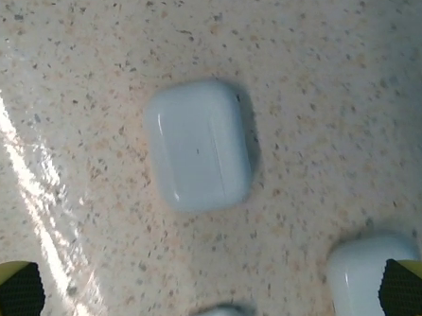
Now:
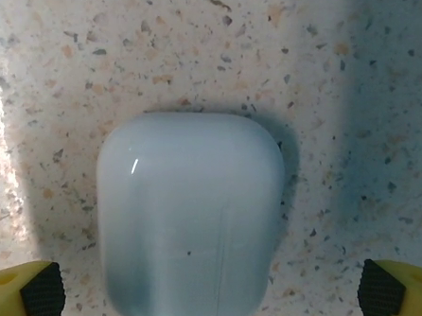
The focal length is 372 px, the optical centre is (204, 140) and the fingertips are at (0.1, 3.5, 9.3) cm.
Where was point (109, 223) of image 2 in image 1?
[154, 157]
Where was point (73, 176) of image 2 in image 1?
[131, 141]
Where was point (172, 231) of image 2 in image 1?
[185, 141]
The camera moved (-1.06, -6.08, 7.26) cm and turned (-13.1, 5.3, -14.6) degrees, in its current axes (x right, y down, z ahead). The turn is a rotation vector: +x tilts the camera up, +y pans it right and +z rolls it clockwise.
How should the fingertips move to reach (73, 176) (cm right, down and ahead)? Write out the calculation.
In image 1: (131, 141)
Lens distortion: small
Without the rotation = (131, 141) rotated by (13.1, -5.3, 14.6) degrees = (105, 30)
Disparity in y = 30 - 176 = -146 px
Pixels from centre = 30 - 140 = -110 px
Depth = (focal length × move down - pixels from centre × move ahead) / disparity = (372 × (-6.08) - (-110) × 7.26) / (-146) = (-2261.76 - (-798.6)) / (-146) = -1463.16 / (-146) = 10.0 cm
Right of the camera = (x - centre x) × depth / focal length = (73 - 204) × 10.0 / 372 = -3.5 cm
Down from the camera = (y - centre y) × depth / focal length = (176 - 140) × 10.0 / 372 = 1.0 cm
Offset = (right, down, depth) - fingertips = (-3.5, 1.0, 10.0) - (0.1, 3.5, 9.3) = (-3.6, -2.5, 0.7) cm
Would closing now pinch that exact spot? no
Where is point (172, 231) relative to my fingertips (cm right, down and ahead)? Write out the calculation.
In image 1: (185, 141)
Lens distortion: small
Without the rotation = (185, 141) rotated by (13.1, -5.3, 14.6) degrees = (161, 45)
Disparity in y = 45 - 231 = -186 px
Pixels from centre = 45 - 140 = -95 px
Depth = (focal length × move down - pixels from centre × move ahead) / disparity = (372 × (-6.08) - (-95) × 7.26) / (-186) = (-2261.76 - (-689.7)) / (-186) = -1572.06 / (-186) = 8.5 cm
Right of the camera = (x - centre x) × depth / focal length = (172 - 204) × 8.5 / 372 = -0.7 cm
Down from the camera = (y - centre y) × depth / focal length = (231 - 140) × 8.5 / 372 = 2.1 cm
Offset = (right, down, depth) - fingertips = (-0.7, 2.1, 8.5) - (0.1, 3.5, 9.3) = (-0.8, -1.4, -0.8) cm
Would closing now pinch that exact spot? maybe
